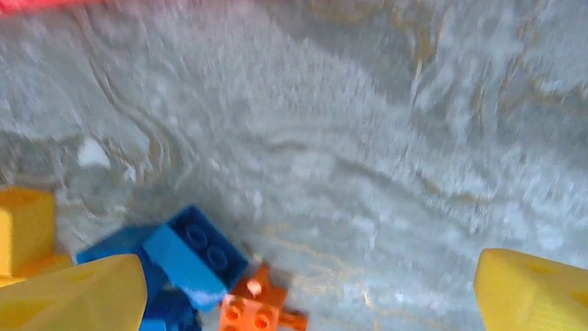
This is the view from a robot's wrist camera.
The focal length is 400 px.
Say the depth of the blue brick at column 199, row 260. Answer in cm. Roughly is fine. That's 20cm.
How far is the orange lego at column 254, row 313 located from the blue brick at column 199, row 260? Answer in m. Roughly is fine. About 0.04m apart.
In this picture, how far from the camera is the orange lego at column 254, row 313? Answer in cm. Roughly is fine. Maybe 21cm.
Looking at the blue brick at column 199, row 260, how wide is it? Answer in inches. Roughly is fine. Maybe 2in.
